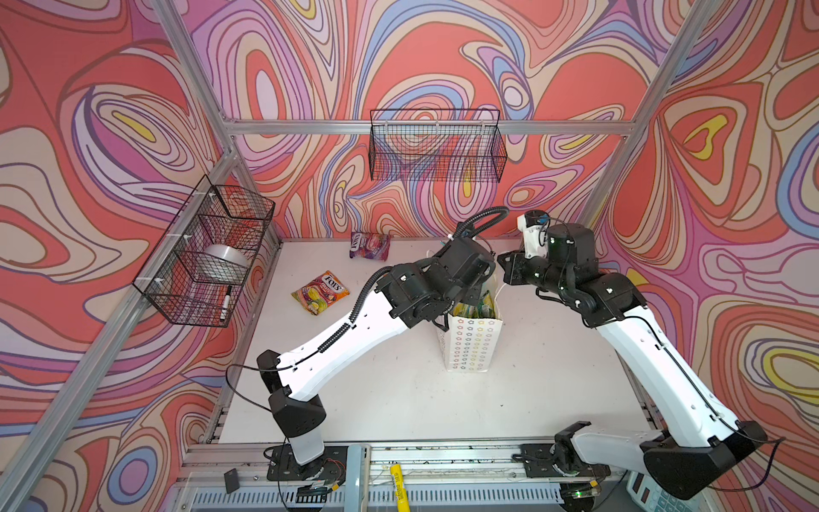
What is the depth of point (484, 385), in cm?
87.4
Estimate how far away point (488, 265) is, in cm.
47.1
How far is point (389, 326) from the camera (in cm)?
43.1
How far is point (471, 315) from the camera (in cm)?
84.4
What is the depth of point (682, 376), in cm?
41.3
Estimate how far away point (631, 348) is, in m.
0.44
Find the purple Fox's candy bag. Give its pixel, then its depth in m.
(379, 248), 1.175 m
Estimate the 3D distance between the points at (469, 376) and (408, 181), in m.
0.67
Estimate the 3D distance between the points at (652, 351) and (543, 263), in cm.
21.4
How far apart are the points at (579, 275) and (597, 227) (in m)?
0.78
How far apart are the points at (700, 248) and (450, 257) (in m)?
0.67
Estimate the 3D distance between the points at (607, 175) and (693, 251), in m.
0.40
